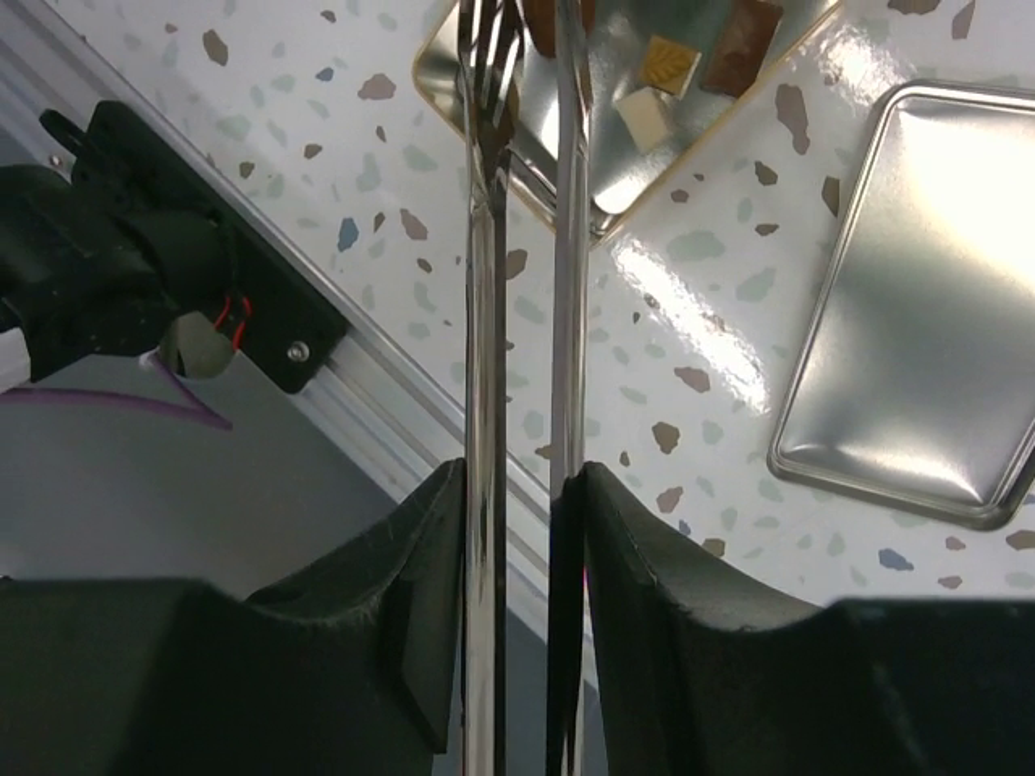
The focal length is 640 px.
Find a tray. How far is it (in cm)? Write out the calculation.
Pixel: (911, 408)
Endpoints: (891, 504), (1000, 91)
Span in the image = sqrt((1000 - 891)**2 + (504 - 91)**2) = 427 px
True span ~ 19.5 cm
Depth = focal length * true span / span in the image = 640 * 19.5 / 427 = 29.2 cm
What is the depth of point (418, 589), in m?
0.080
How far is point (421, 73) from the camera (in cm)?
27.5
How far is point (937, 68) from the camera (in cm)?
25.9
